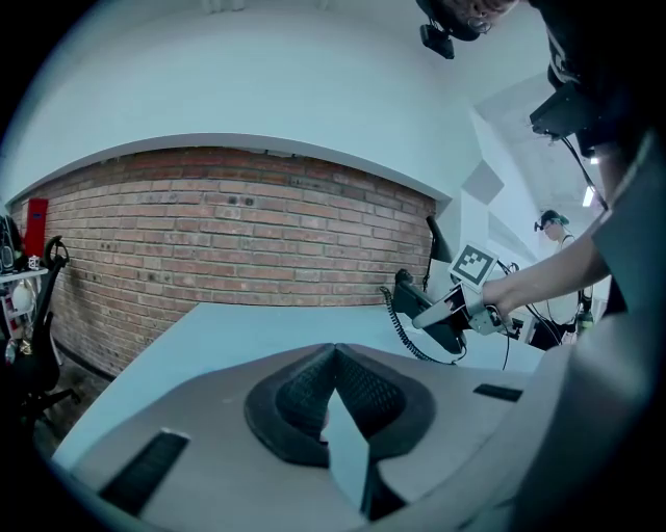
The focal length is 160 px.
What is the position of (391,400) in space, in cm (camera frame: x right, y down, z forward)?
(2.7, 6.2, 5.5)

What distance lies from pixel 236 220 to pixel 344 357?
680 mm

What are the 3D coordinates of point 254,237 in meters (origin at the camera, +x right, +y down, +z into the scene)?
(-0.325, -0.110, 0.614)

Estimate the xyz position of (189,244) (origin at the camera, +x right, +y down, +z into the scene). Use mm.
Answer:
(-601, -81, 528)

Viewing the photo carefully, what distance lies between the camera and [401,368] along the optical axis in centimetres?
7.1

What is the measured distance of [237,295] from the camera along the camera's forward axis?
2.007 feet

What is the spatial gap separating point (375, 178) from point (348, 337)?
0.763m

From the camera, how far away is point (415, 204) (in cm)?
85.3

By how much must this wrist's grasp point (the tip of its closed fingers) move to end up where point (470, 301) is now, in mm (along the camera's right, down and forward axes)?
(213, 8, 89)

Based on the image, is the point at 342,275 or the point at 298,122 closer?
the point at 298,122

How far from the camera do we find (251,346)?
0.361 metres

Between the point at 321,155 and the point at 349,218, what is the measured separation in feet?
1.019

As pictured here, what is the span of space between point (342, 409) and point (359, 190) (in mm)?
817

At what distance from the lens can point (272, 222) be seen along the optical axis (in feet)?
2.066

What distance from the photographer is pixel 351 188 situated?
720mm

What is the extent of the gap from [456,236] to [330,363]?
3.317ft

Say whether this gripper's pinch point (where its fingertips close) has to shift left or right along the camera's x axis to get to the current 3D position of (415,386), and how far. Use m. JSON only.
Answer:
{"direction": "right", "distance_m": 0.028}

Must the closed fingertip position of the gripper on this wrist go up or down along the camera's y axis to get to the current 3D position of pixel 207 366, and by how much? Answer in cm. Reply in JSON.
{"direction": "down", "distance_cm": 16.9}

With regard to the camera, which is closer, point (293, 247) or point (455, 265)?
point (455, 265)

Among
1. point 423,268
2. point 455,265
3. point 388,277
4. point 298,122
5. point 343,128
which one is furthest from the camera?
point 423,268

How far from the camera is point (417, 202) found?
857mm

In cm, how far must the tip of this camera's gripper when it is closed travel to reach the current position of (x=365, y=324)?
51.9

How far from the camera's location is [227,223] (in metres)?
0.572

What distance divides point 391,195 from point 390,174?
147 mm

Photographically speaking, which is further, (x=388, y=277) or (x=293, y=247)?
(x=388, y=277)

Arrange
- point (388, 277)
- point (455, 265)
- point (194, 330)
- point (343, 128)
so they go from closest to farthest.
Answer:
point (455, 265) < point (194, 330) < point (343, 128) < point (388, 277)

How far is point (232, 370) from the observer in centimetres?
6.4
